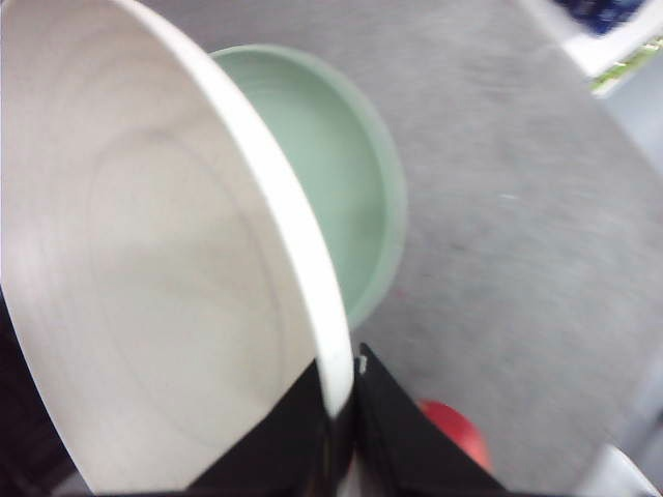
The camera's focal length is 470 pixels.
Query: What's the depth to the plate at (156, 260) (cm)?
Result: About 16.9cm.
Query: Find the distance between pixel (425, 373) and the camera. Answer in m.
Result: About 0.422m.
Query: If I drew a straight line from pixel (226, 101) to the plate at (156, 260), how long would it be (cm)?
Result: About 9.5cm.
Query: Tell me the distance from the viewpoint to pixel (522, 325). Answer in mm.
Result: About 480mm.
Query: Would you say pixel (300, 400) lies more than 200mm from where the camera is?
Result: No.
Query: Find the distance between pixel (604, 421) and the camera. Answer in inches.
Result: About 18.5in.
